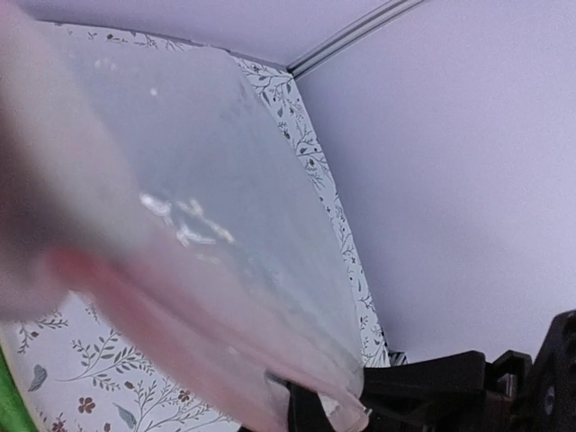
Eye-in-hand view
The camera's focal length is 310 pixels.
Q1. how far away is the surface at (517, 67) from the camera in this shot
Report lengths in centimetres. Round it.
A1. 41cm.

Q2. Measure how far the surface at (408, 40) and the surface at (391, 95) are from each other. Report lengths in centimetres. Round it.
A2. 13cm.

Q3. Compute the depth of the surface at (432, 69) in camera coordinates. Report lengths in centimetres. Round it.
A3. 51cm.

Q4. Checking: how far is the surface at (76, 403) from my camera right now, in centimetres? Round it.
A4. 19cm.

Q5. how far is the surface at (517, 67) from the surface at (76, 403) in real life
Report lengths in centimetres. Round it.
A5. 78cm.

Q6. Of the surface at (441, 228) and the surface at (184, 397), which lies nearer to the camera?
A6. The surface at (184, 397).

